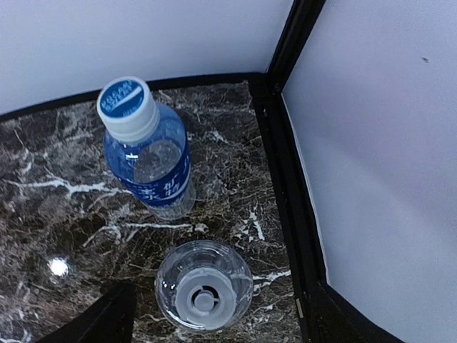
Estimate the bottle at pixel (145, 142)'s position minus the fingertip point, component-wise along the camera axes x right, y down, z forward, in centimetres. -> -4.5, -6.9, 4.4
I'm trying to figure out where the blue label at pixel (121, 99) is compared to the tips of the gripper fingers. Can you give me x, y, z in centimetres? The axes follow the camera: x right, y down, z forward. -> -5.1, -8.9, 2.0
